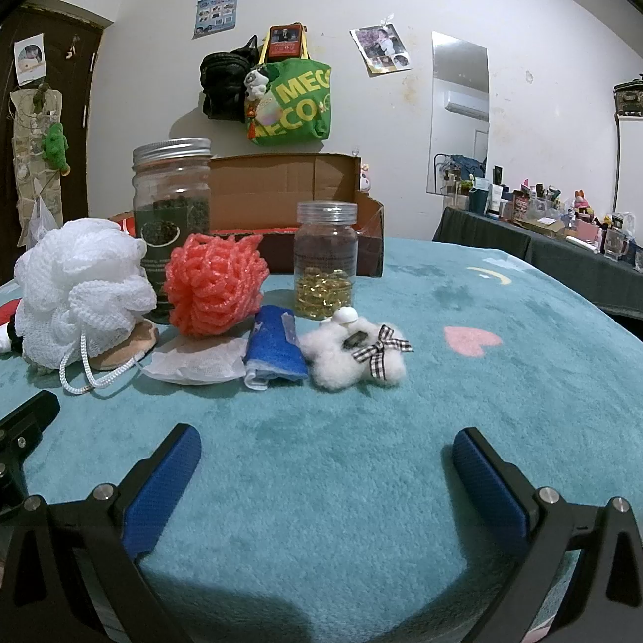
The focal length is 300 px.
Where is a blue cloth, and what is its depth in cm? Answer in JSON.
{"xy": [275, 349], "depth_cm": 14.6}
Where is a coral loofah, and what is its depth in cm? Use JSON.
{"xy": [213, 285], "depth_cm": 13.0}
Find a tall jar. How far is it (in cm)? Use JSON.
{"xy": [173, 208], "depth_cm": 16.1}
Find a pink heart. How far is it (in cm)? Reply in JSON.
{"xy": [473, 341], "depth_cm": 19.0}
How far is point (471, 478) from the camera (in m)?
0.09
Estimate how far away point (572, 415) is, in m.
0.12
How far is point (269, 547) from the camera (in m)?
0.07
